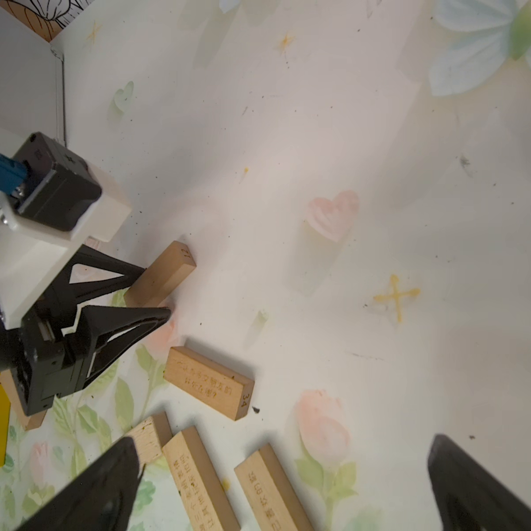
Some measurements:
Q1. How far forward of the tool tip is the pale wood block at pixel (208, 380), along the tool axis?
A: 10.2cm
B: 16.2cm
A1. A

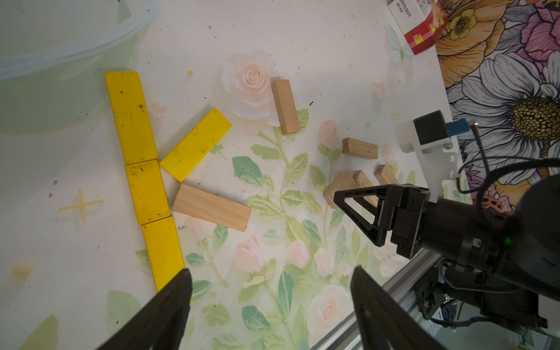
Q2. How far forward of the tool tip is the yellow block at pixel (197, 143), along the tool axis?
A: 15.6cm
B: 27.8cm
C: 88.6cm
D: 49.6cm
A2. A

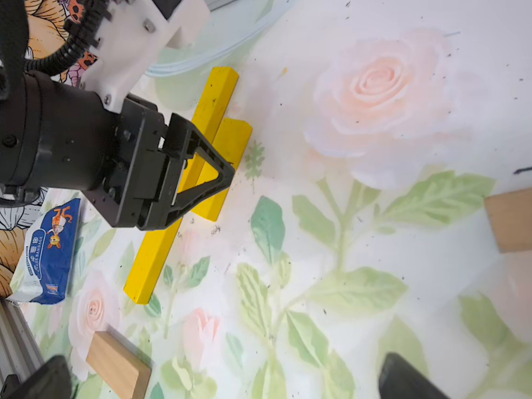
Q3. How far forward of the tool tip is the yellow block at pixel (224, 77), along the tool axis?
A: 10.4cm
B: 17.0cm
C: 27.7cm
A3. C

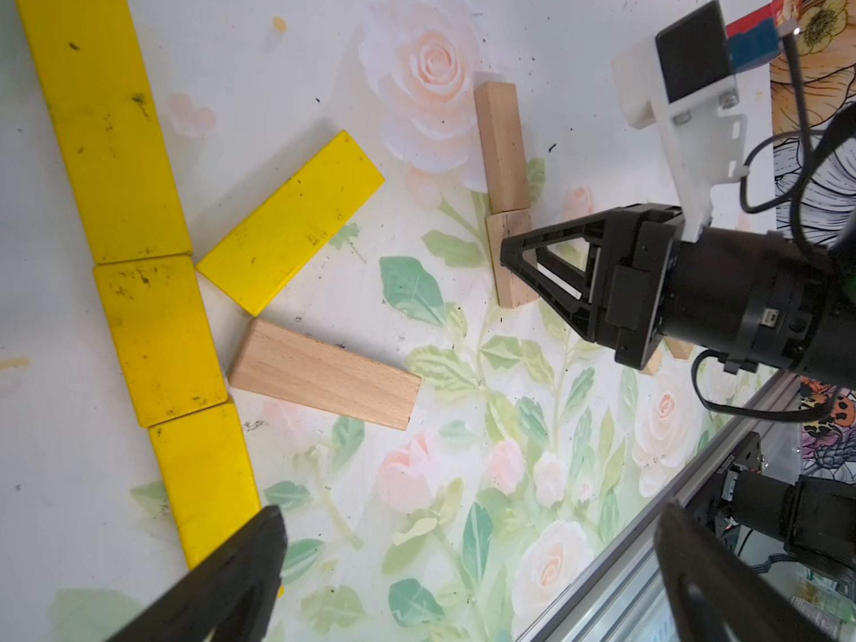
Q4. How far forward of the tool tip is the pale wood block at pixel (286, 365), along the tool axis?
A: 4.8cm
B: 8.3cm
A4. B

